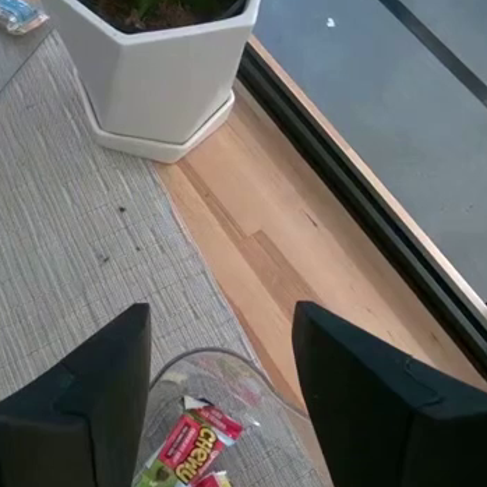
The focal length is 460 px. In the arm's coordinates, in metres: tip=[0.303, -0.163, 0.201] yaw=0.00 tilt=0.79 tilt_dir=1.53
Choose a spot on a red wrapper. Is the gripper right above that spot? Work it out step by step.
Red wrapper: pixel (193, 444)
Spot straight below the gripper: (181, 402)
Error right in the picture ≈ 0.006 m
Error up in the picture ≈ -0.025 m
Picture right, in the arm's axes = (cos(yaw), sin(yaw)) = (cos(0.00), sin(0.00)) = (1.000, 0.000)
Picture up, in the arm's axes = (-sin(yaw), cos(yaw)) = (0.000, 1.000)
Move = error right × picture right + error up × picture up = 0.006 × (1.000, 0.000) + (-0.025) × (0.000, 1.000) = (0.006, -0.025) m
Goal = tip + move = (0.303, -0.163) + (0.006, -0.025) = (0.309, -0.188) m
Length of the move = √(0.006² + (-0.025)²) = 0.026 m
Lined up (within 0.02 m)? 0.026 ≥ 0.02, so no
